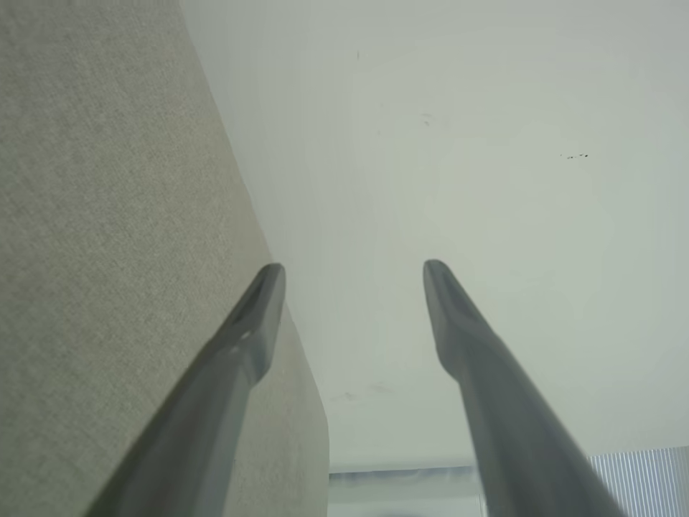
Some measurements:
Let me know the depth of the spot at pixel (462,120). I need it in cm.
54.0cm
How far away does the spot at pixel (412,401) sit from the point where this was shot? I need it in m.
1.000m
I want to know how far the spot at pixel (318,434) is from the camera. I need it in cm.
56.2cm
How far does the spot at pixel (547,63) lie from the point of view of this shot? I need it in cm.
48.4cm
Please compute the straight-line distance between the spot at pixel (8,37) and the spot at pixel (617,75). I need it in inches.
26.7in
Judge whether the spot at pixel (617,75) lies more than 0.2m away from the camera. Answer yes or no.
yes
